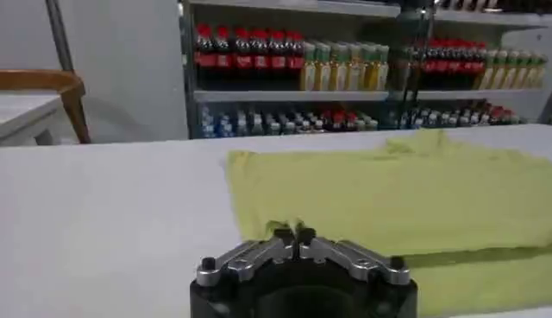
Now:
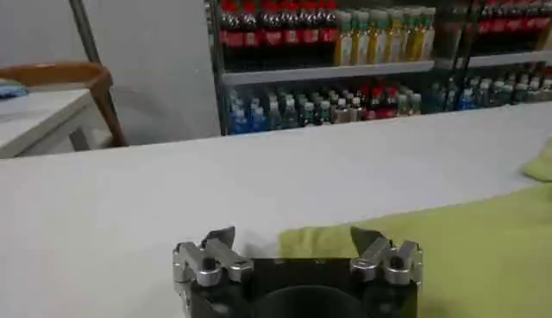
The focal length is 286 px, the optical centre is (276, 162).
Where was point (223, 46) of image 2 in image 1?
[197, 65]
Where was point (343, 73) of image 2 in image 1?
[307, 98]
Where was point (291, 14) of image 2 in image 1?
[261, 41]
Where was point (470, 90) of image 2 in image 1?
[421, 119]
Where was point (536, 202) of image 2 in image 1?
[418, 196]
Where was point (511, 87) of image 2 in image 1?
[454, 120]
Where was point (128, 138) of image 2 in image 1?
hidden
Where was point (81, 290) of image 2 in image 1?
[39, 245]
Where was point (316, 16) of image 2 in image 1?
[283, 45]
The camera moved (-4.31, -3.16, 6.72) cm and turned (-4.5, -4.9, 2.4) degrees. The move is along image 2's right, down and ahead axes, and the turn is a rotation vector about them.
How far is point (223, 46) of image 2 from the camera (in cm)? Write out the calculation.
In image 1: (197, 65)
Lens distortion: small
With the camera's turn undone = (197, 65) rotated by (4.5, 4.9, -2.4) degrees = (216, 44)
Disparity in x = 216 - 223 = -7 px, too small to triangulate
Depth ≈ 109.6 cm
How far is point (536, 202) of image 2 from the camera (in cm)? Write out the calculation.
In image 1: (418, 196)
Lens distortion: small
With the camera's turn undone = (418, 196) rotated by (4.5, 4.9, -2.4) degrees = (450, 168)
Disparity in x = 450 - 536 = -86 px
Pixels from centre = 450 - 276 = 174 px
Depth = (focal length × move right - pixels from centre × move ahead) / disparity = (286 × (-4.31) - 174 × 6.72) / (-86) = (-1232.66 - 1169.28) / (-86) = -2401.94 / (-86) = 27.9 cm
